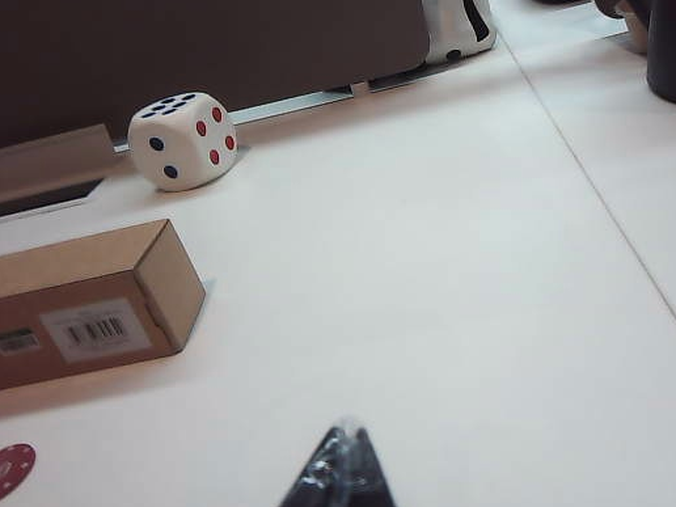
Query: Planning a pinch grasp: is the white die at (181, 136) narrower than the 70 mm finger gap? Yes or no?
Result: No.
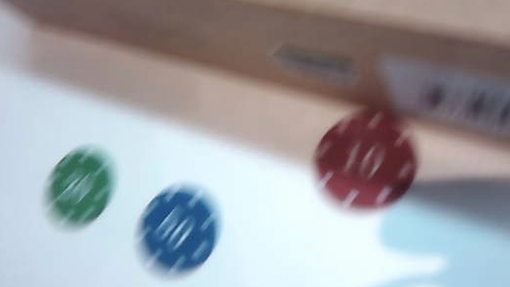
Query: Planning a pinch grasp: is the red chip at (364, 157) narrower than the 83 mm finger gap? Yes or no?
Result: Yes.
